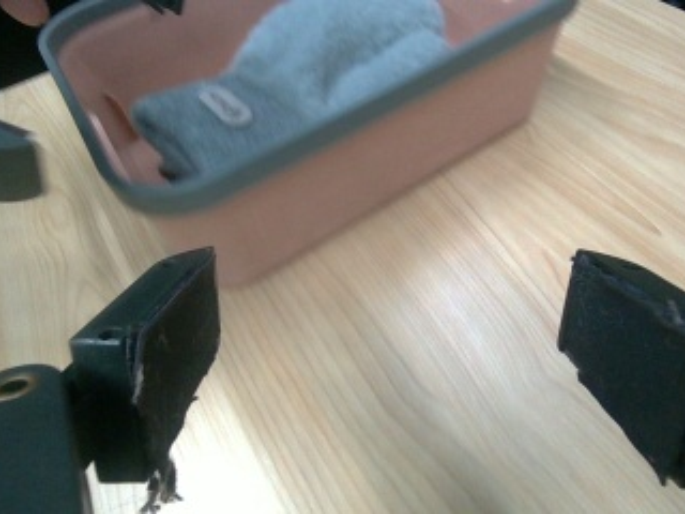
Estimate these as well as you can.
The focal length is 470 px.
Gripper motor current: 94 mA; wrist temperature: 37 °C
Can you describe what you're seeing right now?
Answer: I see my dark gripper jaws over a light wood-grain surface, with a pink, grey-rimmed bin holding a fuzzy grey-blue fabric item.
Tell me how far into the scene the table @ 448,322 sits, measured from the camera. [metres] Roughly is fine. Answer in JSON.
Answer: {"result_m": 0.23}
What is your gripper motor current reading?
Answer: 94 mA
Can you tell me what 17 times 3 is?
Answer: 17 times 3 is 51.
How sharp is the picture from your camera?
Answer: Somewhat blurry and soft
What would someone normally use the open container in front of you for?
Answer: It is normally used for storing and organizing small items.
